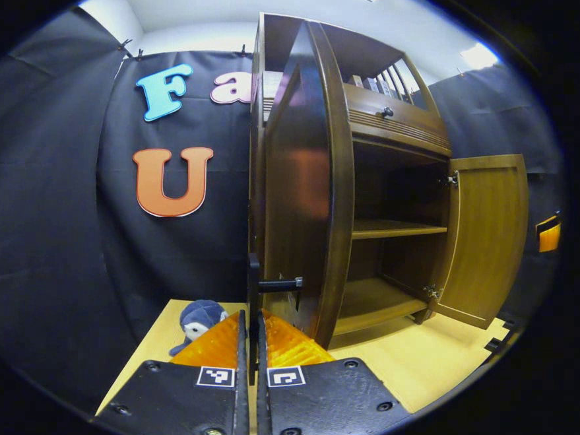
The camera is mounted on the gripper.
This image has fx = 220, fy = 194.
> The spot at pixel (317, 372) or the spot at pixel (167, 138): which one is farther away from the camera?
spot at pixel (167, 138)
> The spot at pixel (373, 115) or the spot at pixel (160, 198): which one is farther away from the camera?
spot at pixel (160, 198)
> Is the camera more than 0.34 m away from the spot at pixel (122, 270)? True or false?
True
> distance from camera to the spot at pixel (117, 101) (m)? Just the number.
0.511
